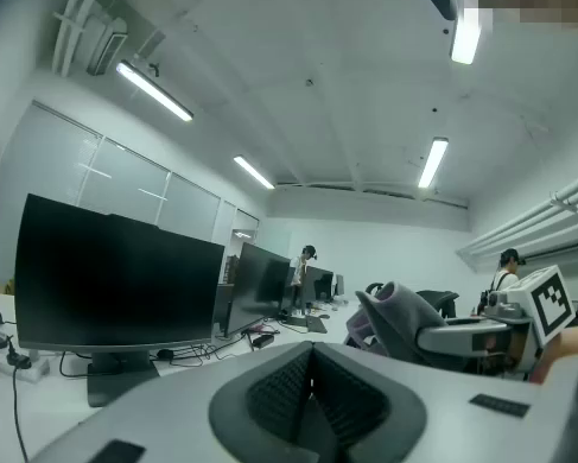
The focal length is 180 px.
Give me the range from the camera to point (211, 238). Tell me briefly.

The picture puts point (211, 238) at a depth of 364 cm.

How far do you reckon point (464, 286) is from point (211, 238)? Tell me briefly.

Point (464, 286) and point (211, 238) are 554 cm apart.

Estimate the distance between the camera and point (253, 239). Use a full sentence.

Relative to the camera, point (253, 239) sits at a depth of 497 cm.

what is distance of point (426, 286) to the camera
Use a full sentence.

Seen from the camera, point (426, 286) lies at a depth of 301 cm.

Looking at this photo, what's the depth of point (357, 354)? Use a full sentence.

In this image, the depth of point (357, 354) is roughly 8 cm.

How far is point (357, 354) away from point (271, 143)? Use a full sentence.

In the real scene, point (357, 354) and point (271, 143) are separated by 385 cm, point to point.

